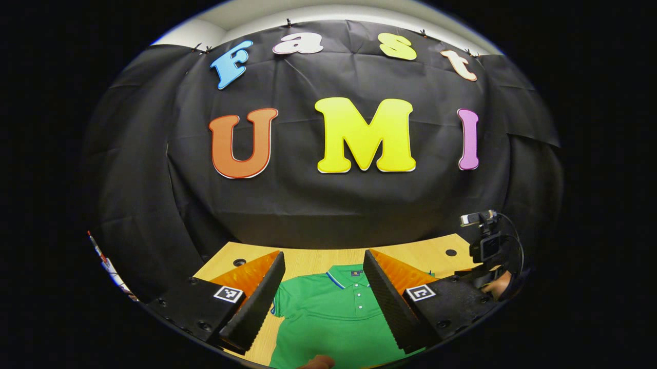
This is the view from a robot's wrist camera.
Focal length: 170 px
[request] Give the depth of the spot at pixel (367, 152) relative to the camera.
[reply] Roughly 53.1 centimetres.
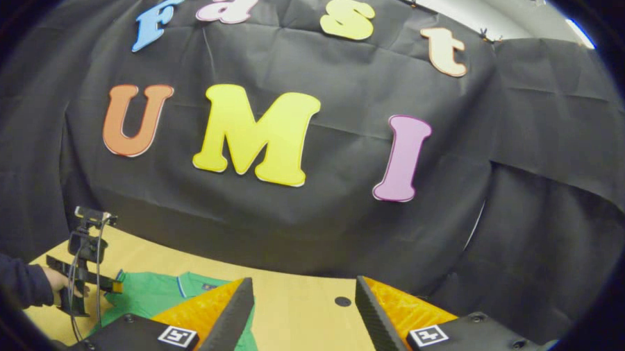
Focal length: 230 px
[request] Give the depth of the spot at pixel (153, 243) relative to the camera.
[reply] Roughly 64.0 centimetres.
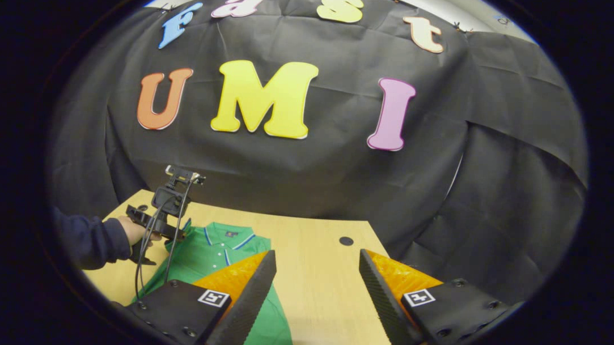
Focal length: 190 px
[request] Give the depth of the spot at pixel (237, 51) relative to the camera.
[reply] Roughly 50.9 centimetres.
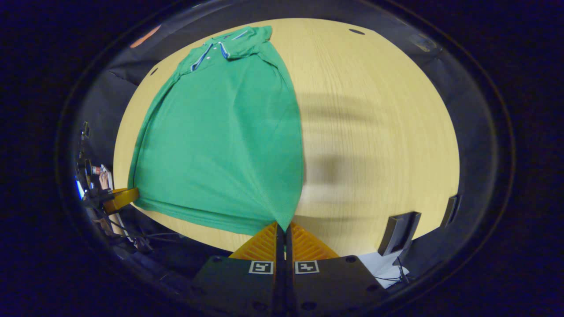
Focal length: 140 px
[request] Give the depth of the spot at pixel (274, 116) relative to the camera.
[reply] Roughly 17.3 centimetres.
